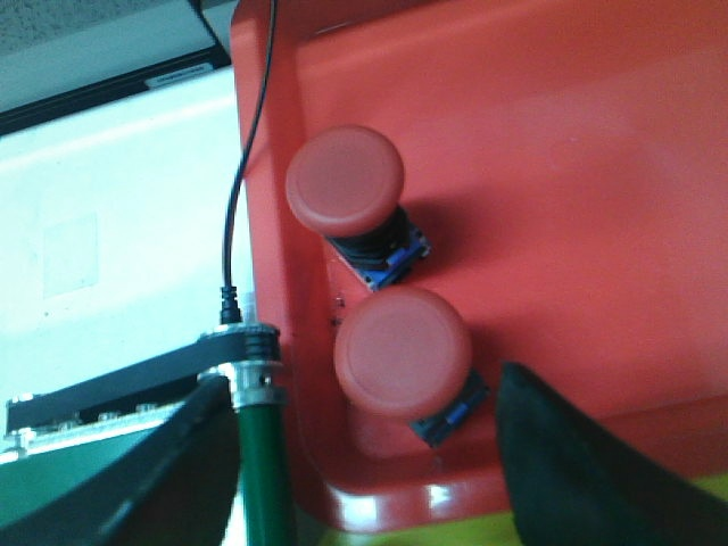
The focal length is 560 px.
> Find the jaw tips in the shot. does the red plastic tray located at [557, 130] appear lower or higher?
The red plastic tray located at [557, 130] is higher in the shot.
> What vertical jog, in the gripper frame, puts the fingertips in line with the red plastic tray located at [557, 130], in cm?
The gripper should go 3.8 cm up.
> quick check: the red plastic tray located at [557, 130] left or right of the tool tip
Right, judging by the image.
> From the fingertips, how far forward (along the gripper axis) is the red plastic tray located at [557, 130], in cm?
About 15.4 cm along the axis.
